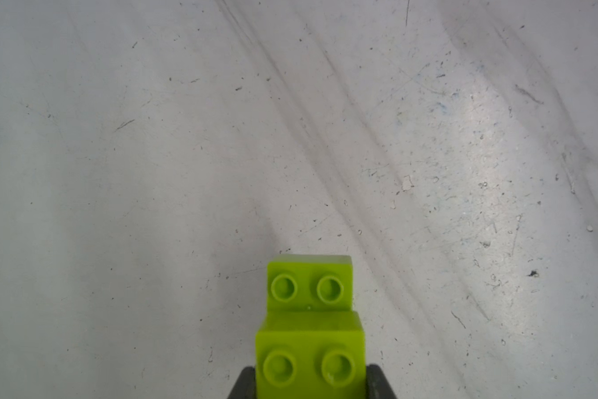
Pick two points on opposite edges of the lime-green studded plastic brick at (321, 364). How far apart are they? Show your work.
True size: about 3.0 cm
Endpoints: (256, 365), (364, 364)
Apparent size = sqrt((364 - 256)^2 + (365 - 364)^2) = 108 px
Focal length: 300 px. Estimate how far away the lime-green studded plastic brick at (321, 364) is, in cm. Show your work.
Depth = focal length * true size / apparent size = 300 * 3.0 / 108 = 8.3 cm
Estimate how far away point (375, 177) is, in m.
0.194
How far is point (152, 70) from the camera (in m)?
0.203
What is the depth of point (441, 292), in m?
0.194
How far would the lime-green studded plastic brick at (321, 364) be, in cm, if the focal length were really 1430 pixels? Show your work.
Depth = focal length * true size / apparent size = 1430 * 3.0 / 108 = 39.7 cm
